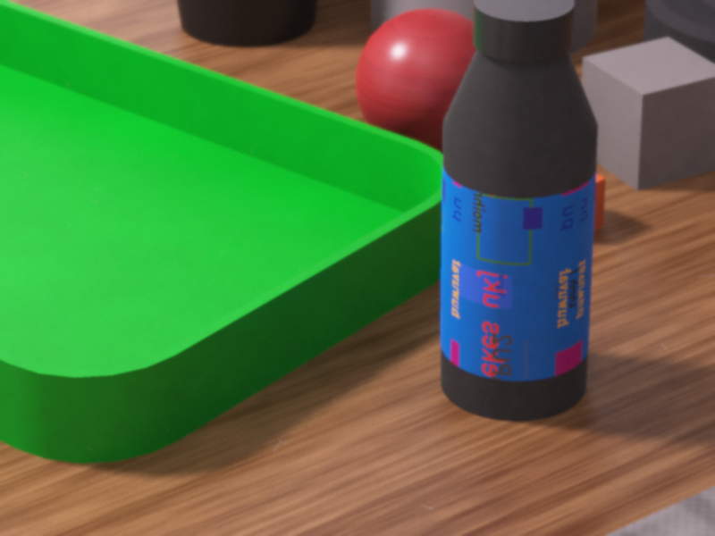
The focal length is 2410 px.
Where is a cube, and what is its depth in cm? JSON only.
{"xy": [652, 112], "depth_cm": 88.9}
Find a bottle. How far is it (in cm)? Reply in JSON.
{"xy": [517, 218], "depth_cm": 72.6}
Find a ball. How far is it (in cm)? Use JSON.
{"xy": [414, 72], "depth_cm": 89.2}
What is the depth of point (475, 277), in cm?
74.1
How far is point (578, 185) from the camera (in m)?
0.729
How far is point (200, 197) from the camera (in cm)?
89.2
